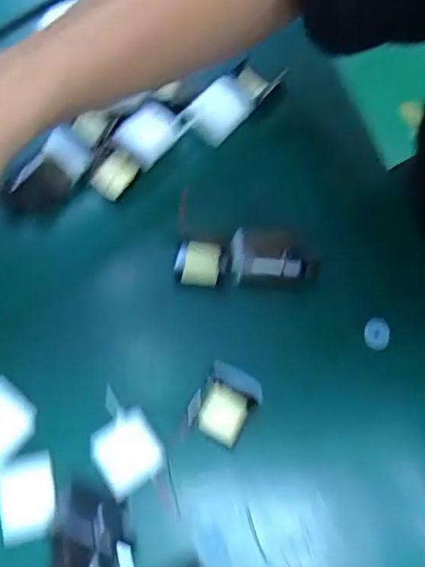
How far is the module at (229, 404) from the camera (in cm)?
34.4
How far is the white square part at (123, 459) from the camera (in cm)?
32.3
